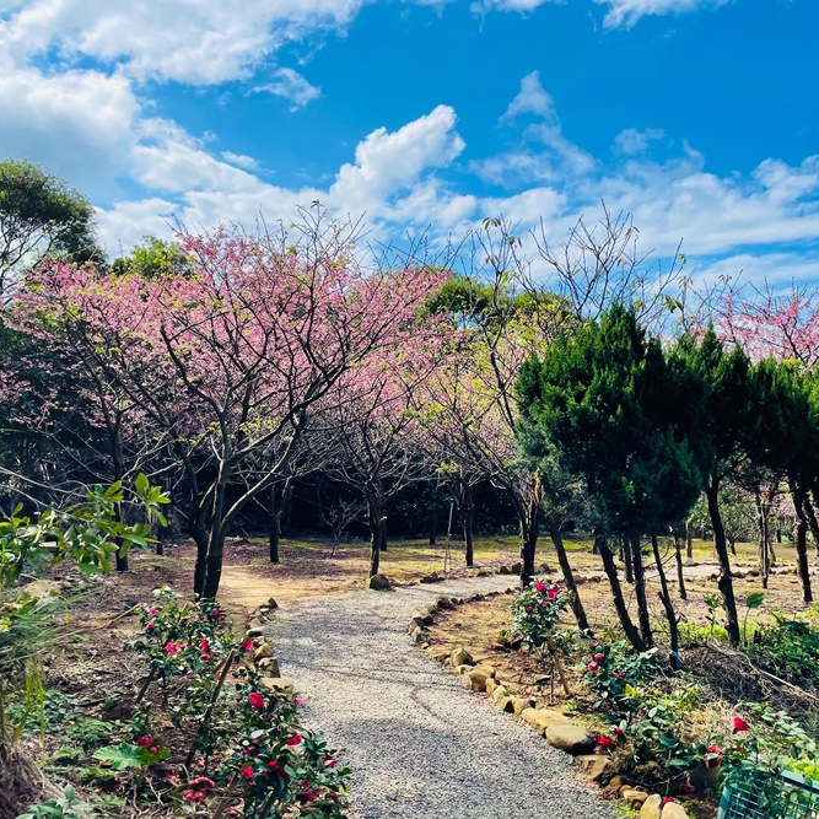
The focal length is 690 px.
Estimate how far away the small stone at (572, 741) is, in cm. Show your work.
Edges: (545, 729), (594, 748)
Real size ≈ 33.2 cm
Apparent size = sqrt((594 - 545)^2 + (748 - 729)^2) = 53 px
Distance = focal length * real size / apparent size = 690 * 33.2 / 53 = 432.2 cm
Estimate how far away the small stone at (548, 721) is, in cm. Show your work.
Edges: (522, 717), (570, 721)
Real size ≈ 33.5 cm
Apparent size = sqrt((570 - 522)^2 + (721 - 717)^2) = 48 px
Distance = focal length * real size / apparent size = 690 * 33.5 / 48 = 481.6 cm
